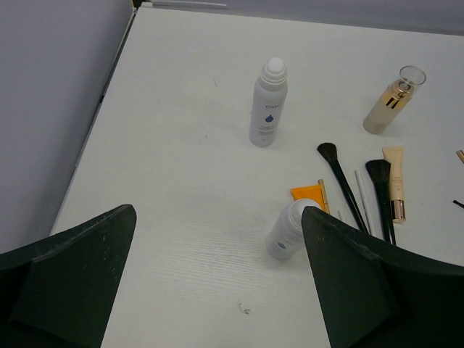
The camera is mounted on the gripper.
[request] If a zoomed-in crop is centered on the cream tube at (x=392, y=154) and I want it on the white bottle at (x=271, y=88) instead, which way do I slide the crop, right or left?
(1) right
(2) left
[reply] 2
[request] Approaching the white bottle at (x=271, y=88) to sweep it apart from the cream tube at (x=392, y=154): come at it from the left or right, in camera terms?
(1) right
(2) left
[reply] 1
